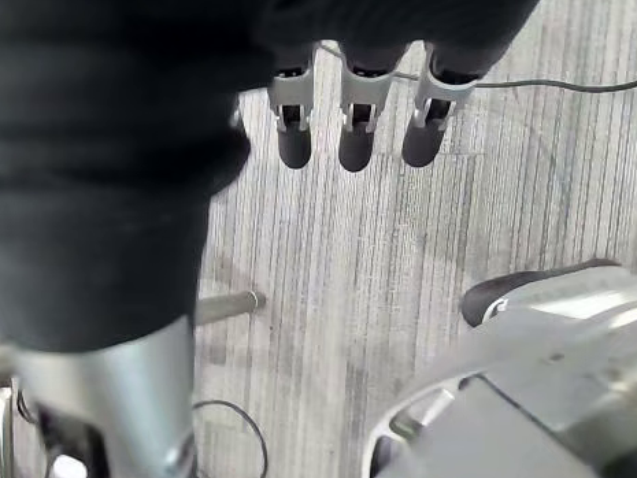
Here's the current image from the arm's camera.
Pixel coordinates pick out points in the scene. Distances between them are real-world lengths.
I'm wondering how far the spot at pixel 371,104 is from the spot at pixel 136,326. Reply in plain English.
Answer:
The distance is about 11.1 centimeters.
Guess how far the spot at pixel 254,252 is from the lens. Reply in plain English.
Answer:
68.5 centimeters.
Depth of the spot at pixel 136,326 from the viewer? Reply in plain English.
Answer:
Depth: 7.0 centimeters.
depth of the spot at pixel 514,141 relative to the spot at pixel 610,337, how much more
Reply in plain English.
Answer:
by 37.3 centimeters
